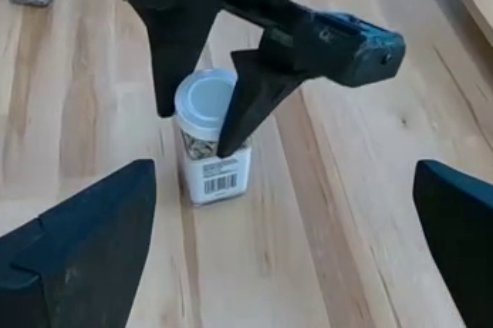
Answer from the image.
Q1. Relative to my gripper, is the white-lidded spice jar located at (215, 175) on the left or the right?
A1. The side of the gripper that the white-lidded spice jar located at (215, 175) is on is the left.

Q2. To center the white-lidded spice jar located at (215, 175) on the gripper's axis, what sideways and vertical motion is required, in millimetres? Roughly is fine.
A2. To line the gripper up with the white-lidded spice jar located at (215, 175) in its own frame, it should move 31 millimetres to the left and 99 millimetres down.

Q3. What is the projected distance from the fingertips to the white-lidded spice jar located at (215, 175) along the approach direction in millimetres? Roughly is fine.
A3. Only counting the approach direction, the white-lidded spice jar located at (215, 175) is forward of the fingertip plane by 175 millimetres.

